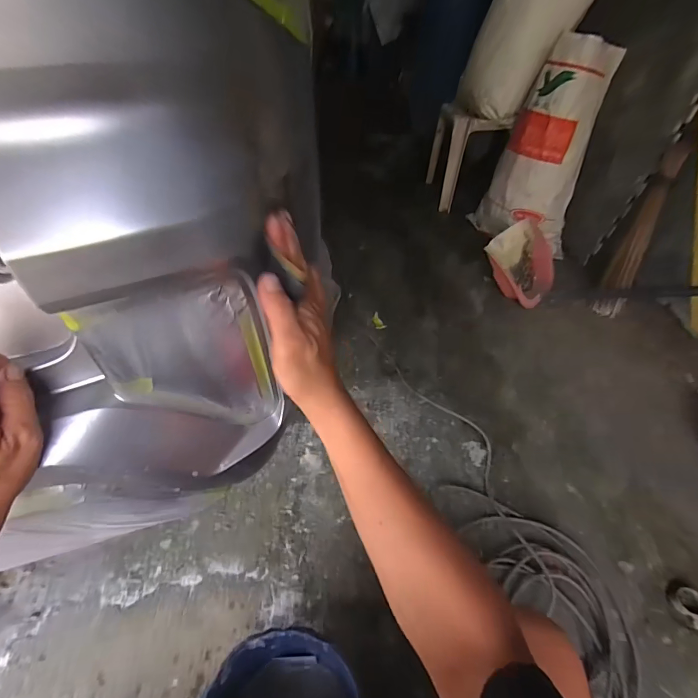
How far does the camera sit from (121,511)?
1.343 ft

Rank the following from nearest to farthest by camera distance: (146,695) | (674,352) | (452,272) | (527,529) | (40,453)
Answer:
(40,453) → (146,695) → (527,529) → (674,352) → (452,272)

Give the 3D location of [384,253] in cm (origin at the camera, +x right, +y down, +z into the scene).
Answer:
(14.7, -39.8, 164.7)

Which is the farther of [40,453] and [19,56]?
[40,453]

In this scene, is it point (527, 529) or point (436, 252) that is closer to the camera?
point (527, 529)

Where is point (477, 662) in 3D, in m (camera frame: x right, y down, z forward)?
(0.098, 0.239, 0.301)

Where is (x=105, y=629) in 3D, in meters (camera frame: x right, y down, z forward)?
(-0.467, 0.538, 0.756)

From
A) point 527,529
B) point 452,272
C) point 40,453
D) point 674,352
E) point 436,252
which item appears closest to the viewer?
point 40,453

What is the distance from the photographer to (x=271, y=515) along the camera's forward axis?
91.2 centimetres

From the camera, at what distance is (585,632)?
28.61 inches

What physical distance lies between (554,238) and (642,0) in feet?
2.479

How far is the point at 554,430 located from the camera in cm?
102.8

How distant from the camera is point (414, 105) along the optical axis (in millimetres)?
2254

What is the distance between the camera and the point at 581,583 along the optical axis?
2.564 ft

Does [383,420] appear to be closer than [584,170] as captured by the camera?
Yes

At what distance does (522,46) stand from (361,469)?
1776 mm

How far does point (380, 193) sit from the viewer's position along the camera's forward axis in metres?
2.651

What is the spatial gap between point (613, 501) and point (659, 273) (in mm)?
854

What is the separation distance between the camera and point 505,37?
149.0cm

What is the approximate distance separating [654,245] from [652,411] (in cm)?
57.3

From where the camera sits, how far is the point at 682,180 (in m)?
1.228

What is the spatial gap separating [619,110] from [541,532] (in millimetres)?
1489

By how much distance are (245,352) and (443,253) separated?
58.36 inches
